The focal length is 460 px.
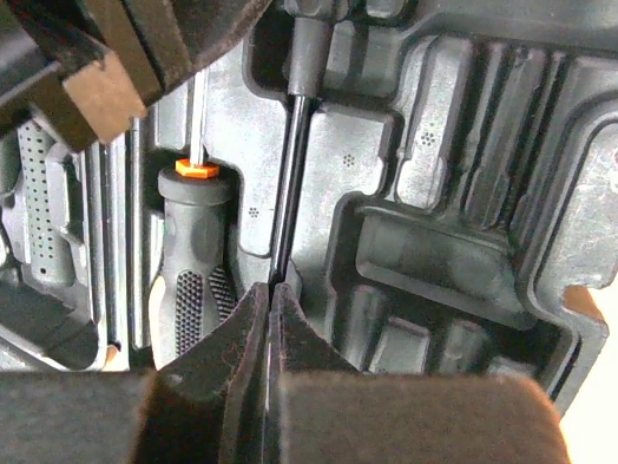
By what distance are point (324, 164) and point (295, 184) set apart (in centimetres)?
1.0

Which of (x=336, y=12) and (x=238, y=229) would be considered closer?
(x=336, y=12)

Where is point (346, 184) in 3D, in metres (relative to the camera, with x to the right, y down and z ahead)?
(0.010, -0.013, 0.129)

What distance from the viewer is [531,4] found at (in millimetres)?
109

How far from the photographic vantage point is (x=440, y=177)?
0.116 meters

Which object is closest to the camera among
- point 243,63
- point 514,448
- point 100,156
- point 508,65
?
point 514,448

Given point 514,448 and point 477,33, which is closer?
point 514,448

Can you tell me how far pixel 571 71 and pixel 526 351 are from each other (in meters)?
0.071

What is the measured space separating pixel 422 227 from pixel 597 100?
0.050 m

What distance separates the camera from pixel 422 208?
12.2 centimetres

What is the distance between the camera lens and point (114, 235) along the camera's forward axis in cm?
17.2

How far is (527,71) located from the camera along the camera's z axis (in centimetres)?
10.3

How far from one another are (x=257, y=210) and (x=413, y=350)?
6.3 cm

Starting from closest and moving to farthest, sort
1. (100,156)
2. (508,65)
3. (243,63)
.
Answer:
(508,65), (243,63), (100,156)

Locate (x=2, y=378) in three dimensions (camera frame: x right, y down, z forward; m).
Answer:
(-0.022, 0.011, 0.032)

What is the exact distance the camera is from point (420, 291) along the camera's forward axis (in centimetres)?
13.9

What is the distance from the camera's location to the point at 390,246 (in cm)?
13.9

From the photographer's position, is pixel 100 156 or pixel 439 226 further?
pixel 100 156

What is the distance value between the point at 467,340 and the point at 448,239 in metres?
0.030

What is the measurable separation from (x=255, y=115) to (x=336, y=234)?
0.042 metres

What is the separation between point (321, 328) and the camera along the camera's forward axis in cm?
14.7

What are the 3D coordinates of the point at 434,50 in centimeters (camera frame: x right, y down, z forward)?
(3.0, -4.3, 11.0)

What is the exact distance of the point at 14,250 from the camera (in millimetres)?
221
